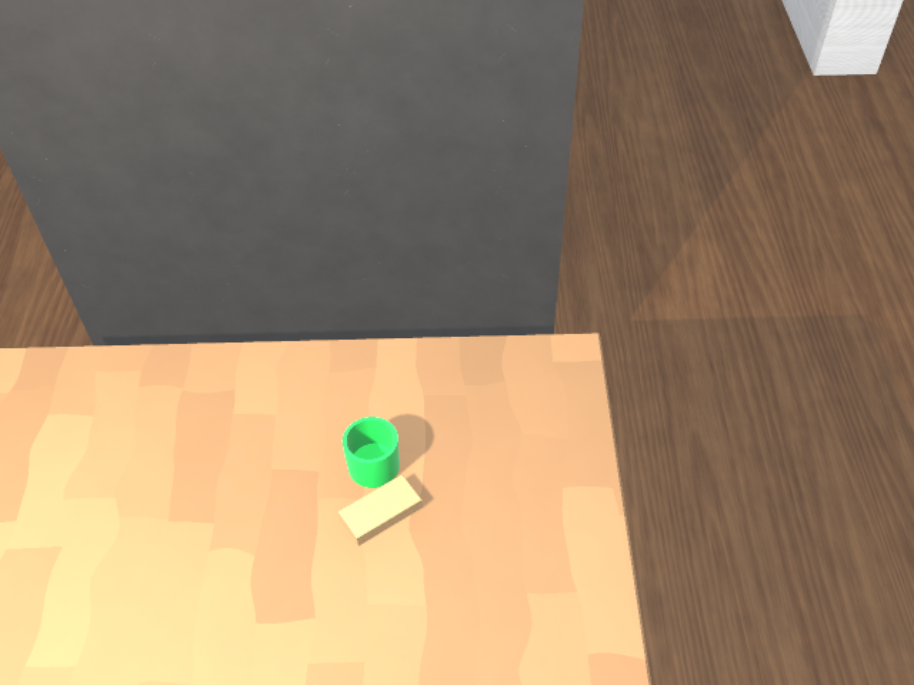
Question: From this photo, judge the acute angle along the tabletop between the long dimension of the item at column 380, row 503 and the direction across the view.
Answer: 35 degrees

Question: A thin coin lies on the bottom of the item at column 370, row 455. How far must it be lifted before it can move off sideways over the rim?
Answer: 3.1 centimetres

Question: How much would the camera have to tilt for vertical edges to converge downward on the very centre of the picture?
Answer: 40 degrees

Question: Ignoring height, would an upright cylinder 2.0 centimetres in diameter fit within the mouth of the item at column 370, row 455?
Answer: yes

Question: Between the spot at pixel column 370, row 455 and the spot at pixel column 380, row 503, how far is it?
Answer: 4.9 centimetres

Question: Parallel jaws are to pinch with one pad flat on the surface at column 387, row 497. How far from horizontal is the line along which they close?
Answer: 90 degrees

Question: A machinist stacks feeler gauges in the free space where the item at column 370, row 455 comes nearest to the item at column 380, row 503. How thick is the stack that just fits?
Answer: 0.6 centimetres

